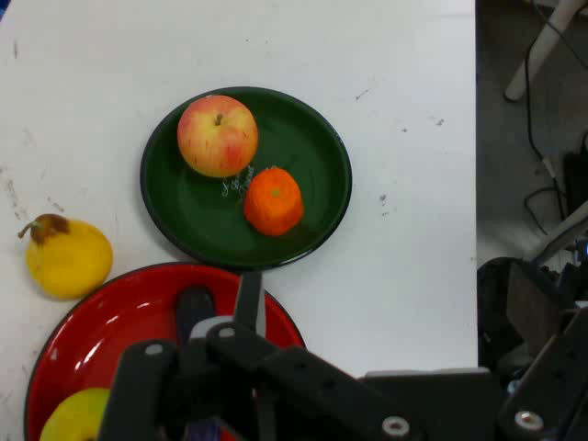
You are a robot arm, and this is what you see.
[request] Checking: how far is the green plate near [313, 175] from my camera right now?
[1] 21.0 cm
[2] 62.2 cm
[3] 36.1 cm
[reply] [2] 62.2 cm
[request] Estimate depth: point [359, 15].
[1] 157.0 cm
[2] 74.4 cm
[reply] [2] 74.4 cm
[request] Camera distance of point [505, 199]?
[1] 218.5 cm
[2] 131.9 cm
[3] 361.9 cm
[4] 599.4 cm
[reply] [2] 131.9 cm
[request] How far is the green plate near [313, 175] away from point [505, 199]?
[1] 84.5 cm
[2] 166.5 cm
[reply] [1] 84.5 cm
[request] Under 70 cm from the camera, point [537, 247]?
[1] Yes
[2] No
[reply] [2] No
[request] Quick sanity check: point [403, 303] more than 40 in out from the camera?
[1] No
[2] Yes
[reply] [1] No
